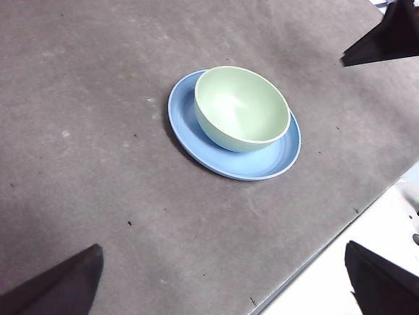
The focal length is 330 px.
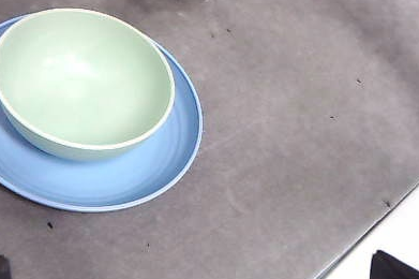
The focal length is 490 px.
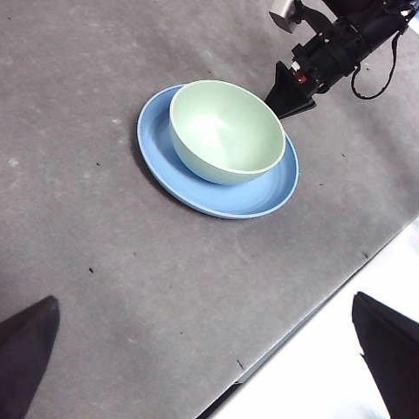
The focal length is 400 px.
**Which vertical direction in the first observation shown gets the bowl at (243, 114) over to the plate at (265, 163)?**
down

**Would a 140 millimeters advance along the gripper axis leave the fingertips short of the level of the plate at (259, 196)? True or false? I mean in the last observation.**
true

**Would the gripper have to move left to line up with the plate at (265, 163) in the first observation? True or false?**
false

